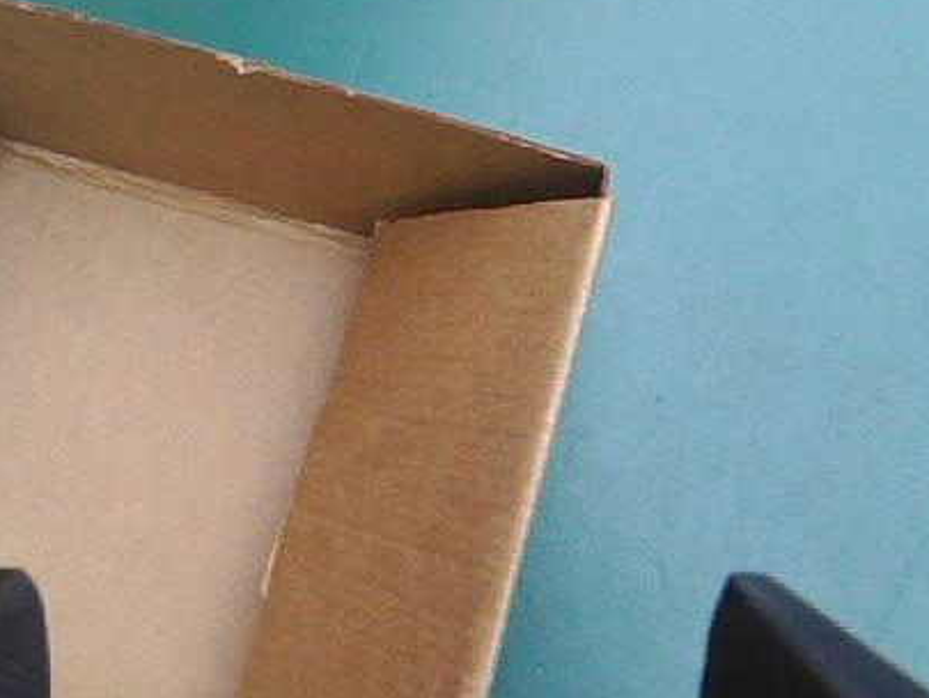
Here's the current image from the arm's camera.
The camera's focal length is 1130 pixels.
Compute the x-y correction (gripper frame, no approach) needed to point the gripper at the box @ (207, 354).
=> 0.053 meters to the left; 0.061 meters down
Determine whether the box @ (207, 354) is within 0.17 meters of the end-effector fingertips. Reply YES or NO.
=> NO
